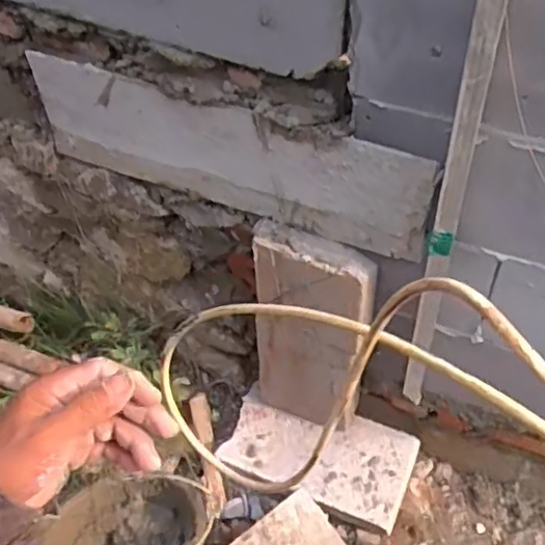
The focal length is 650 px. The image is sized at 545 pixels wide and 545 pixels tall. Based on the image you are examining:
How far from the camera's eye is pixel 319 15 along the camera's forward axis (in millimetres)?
830

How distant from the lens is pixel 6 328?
5.262 feet

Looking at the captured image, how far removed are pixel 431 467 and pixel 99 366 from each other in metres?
1.091

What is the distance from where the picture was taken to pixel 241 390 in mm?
1453

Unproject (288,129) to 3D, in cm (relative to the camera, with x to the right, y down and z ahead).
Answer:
(2.4, -20.6, 94.3)

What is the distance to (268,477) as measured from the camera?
132.4cm

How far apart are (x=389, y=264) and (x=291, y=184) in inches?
8.08

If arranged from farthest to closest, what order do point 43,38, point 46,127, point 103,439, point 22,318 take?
point 22,318 → point 46,127 → point 43,38 → point 103,439

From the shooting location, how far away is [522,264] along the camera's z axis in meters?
0.944

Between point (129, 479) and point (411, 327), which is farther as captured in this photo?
point (129, 479)

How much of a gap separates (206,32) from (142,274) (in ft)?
1.872

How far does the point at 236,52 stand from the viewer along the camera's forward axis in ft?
3.014

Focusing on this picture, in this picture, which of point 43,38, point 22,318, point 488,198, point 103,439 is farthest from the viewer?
point 22,318

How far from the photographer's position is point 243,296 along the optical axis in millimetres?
1287

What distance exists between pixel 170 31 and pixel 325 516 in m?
0.908

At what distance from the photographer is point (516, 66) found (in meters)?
0.757

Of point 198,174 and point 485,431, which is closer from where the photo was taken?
point 198,174

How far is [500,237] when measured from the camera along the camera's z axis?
36.46 inches

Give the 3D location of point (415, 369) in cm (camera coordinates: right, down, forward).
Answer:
(26.7, 18.0, 118.7)

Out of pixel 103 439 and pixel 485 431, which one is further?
pixel 485 431

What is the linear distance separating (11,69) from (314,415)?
2.794 feet

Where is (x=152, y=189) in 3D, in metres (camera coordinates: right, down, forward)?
(-0.211, -0.146, 1.169)

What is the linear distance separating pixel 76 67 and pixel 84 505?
79.7cm
